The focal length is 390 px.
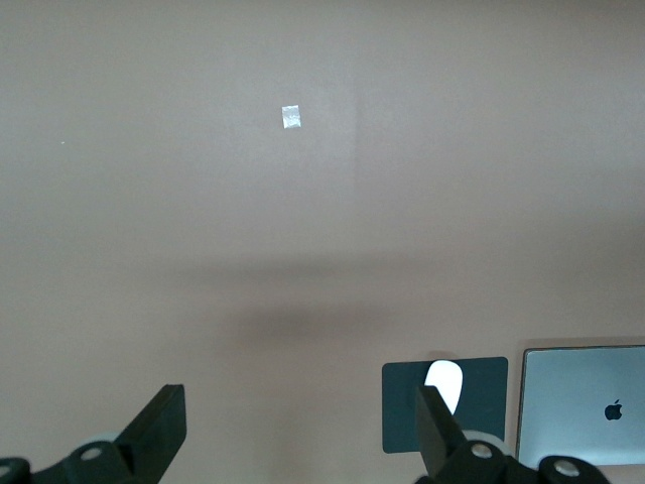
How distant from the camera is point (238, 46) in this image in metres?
0.53

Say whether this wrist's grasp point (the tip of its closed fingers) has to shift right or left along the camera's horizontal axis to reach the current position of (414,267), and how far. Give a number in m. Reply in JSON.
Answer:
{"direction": "right", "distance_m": 0.147}

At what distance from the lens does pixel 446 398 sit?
2.037 ft

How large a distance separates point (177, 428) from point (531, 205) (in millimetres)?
591

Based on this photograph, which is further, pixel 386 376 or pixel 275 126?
pixel 386 376

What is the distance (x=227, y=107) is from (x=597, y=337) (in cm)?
68.0

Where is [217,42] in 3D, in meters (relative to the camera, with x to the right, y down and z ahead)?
(-0.149, -0.279, 0.532)

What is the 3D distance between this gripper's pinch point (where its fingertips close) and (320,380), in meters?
0.48

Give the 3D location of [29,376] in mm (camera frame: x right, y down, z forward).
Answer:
(-462, 203, 604)

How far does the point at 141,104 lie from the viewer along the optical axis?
0.54 metres

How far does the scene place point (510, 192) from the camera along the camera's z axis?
584 millimetres

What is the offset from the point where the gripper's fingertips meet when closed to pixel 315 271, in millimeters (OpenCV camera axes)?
(-4, -24, 430)

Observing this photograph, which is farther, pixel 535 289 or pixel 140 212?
pixel 535 289

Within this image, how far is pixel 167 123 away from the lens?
1.799ft

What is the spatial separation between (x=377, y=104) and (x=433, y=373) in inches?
16.52

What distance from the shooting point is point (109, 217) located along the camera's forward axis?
0.57m

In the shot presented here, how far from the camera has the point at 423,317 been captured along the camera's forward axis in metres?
0.61

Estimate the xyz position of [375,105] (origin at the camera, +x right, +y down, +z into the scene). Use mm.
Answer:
(71, -201, 555)

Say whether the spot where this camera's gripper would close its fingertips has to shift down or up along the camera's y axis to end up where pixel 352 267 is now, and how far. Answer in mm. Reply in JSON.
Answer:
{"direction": "up", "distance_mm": 30}

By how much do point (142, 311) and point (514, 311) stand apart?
580mm

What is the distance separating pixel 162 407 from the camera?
0.13 metres

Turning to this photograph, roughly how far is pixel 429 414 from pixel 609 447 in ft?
2.47

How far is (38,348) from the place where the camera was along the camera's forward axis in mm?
597

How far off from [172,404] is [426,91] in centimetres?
53.8

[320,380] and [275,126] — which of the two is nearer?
[275,126]
